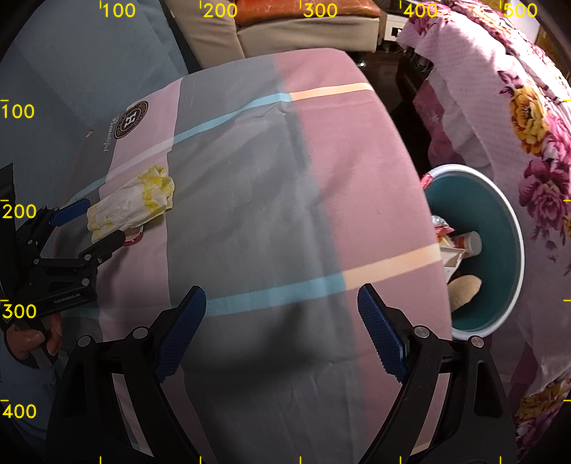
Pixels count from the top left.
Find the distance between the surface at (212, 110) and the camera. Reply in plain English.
The range from the camera to the surface at (212, 110) is 24.1 centimeters.
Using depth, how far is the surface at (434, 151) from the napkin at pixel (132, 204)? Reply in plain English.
The Euclidean distance from the surface at (434, 151) to the napkin at pixel (132, 204) measures 66.2 centimeters.
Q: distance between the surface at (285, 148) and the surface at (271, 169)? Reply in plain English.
The estimated distance from the surface at (271, 169) to the surface at (285, 148) is 2.8 centimeters.
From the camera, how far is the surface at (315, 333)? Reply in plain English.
Looking through the camera, the surface at (315, 333) is about 15.7 centimeters away.
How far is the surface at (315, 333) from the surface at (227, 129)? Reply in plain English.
As the crow flies, the surface at (315, 333) to the surface at (227, 129) is 22.4 centimeters.
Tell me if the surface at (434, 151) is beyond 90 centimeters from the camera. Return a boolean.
False
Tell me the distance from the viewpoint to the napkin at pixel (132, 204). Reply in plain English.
Relative to the camera, the napkin at pixel (132, 204) sits at a depth of 17.6 centimeters.
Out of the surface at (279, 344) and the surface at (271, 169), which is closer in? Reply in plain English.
Of the two, the surface at (279, 344) and the surface at (271, 169), the one nearest the camera is the surface at (279, 344).
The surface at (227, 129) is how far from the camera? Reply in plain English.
The camera is separated from the surface at (227, 129) by 22.4 centimeters.
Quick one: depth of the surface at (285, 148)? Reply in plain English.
From the lens, the surface at (285, 148) is about 20.6 centimeters away.
